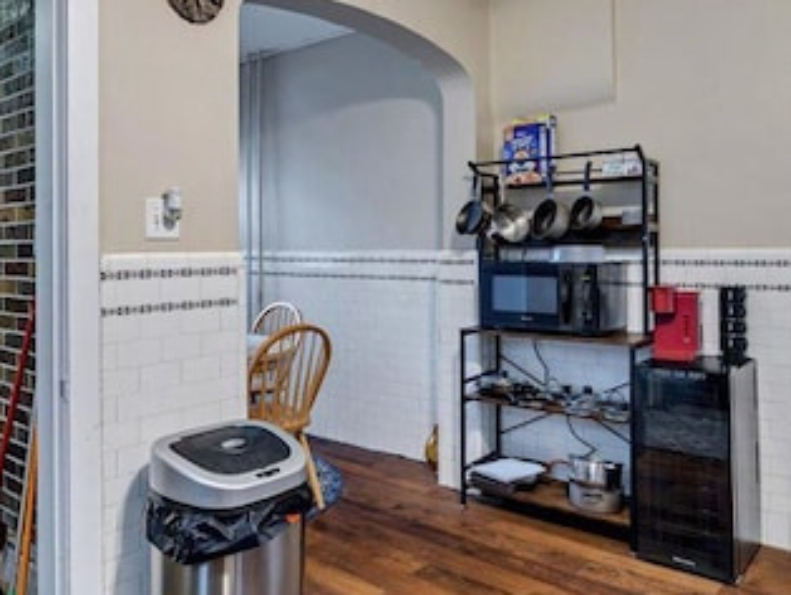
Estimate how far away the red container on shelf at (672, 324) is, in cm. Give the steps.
Edges: (674, 286), (675, 362)
Physical size: about 31.3 cm
Size in pixels = sqrt((675 - 674)^2 + (362 - 286)^2) = 76 px
Focal length: about 690 px
Depth = focal length * physical size / size in pixels = 690 * 31.3 / 76 = 284.2 cm
